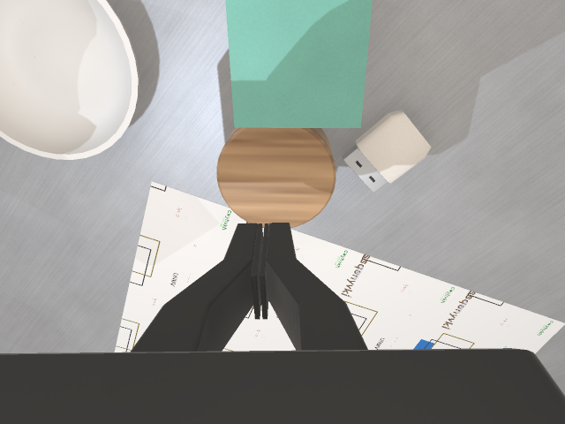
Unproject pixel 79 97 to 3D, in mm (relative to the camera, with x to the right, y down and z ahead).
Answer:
(-108, -61, 198)

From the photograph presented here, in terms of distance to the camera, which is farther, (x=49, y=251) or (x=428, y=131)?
(x=49, y=251)

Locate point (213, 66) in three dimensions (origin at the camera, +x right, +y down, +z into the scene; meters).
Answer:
(-0.036, -0.075, 0.191)

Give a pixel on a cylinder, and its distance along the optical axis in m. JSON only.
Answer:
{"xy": [276, 174], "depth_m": 0.189}

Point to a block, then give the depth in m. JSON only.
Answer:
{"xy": [297, 62], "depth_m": 0.140}

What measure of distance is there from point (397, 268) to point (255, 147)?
129 mm

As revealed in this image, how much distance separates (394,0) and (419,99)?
4.9 centimetres

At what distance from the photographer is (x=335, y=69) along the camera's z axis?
0.141m

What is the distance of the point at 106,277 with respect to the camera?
26.1cm

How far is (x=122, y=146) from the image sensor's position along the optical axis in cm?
21.4

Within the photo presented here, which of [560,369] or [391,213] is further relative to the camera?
[560,369]

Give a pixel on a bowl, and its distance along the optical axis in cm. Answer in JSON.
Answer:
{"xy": [64, 77], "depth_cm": 19.3}

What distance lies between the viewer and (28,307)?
10.93 inches

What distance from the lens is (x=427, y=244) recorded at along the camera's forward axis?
0.236m

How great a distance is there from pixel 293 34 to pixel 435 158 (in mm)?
115

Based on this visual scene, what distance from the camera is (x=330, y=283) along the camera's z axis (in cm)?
25.4

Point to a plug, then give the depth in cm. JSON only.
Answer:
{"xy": [387, 150], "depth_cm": 19.7}

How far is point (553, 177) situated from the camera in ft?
0.693

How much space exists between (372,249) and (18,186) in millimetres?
225

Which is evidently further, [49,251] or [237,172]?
[49,251]

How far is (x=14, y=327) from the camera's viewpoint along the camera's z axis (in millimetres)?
288
